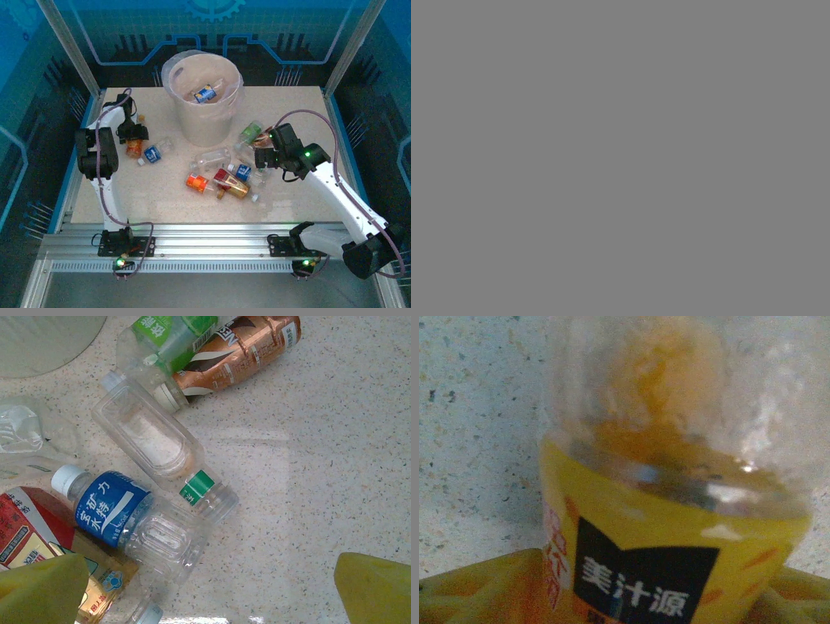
In your own frame, how far and which ways do you need to move to touch the copper-labelled bottle at (250, 345)? 1.6 in right, 3.0 in up and 8.1 in forward in the hand's frame.
Sighting down the gripper, is the green-labelled bottle at (173, 331) within 2 in of that line? no
Looking down the gripper's axis, how far ahead of the tips is the blue label at (122, 508)? I'd say 4.4 in.
